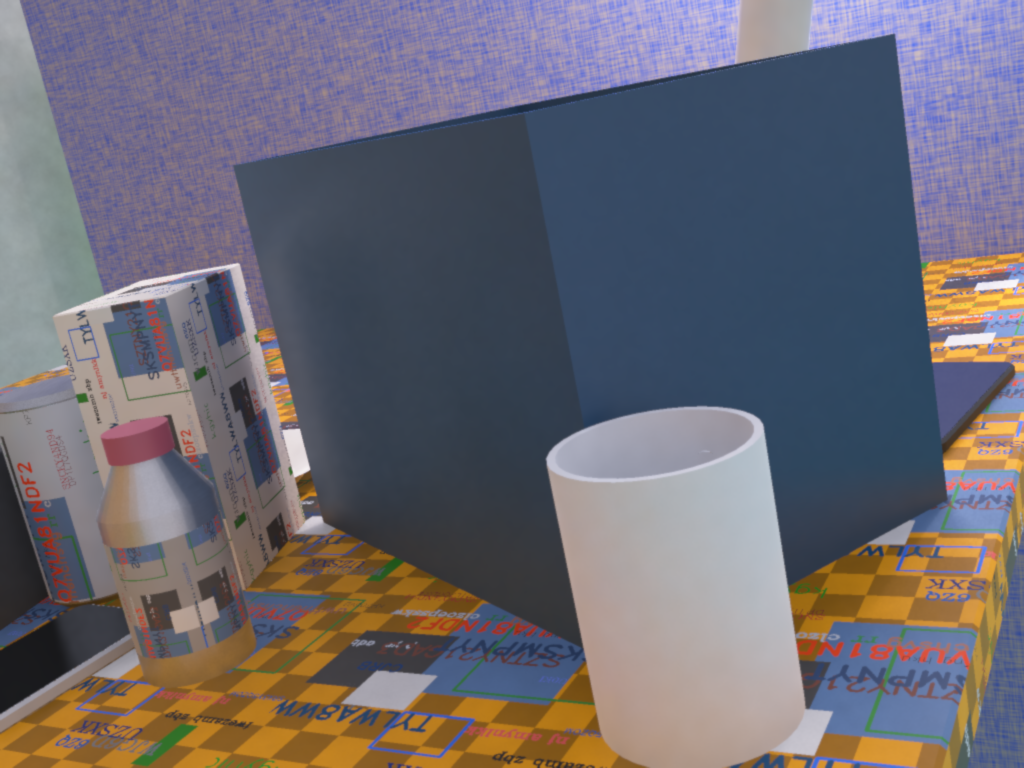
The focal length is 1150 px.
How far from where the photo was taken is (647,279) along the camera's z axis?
442 millimetres

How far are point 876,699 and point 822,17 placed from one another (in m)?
0.82

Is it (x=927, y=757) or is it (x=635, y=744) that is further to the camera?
(x=635, y=744)

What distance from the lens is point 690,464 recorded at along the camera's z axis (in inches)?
16.90

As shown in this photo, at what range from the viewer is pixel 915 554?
50.7 centimetres

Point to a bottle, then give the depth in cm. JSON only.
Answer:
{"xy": [171, 559], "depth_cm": 51.1}

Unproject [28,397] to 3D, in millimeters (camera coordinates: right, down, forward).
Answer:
(-262, 7, 625)

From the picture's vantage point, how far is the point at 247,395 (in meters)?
0.66

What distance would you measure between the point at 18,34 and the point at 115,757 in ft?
8.14

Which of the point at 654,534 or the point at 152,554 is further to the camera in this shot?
the point at 152,554

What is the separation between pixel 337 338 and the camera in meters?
0.60

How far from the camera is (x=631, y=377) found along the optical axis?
0.44 metres

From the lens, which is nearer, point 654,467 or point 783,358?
point 654,467

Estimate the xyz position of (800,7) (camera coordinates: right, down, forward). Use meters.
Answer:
(0.211, -0.276, 0.843)

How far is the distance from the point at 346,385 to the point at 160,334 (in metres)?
0.10

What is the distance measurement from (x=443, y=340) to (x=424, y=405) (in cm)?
4.7

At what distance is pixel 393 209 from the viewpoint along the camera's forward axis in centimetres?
50.8

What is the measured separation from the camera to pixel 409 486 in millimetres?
582
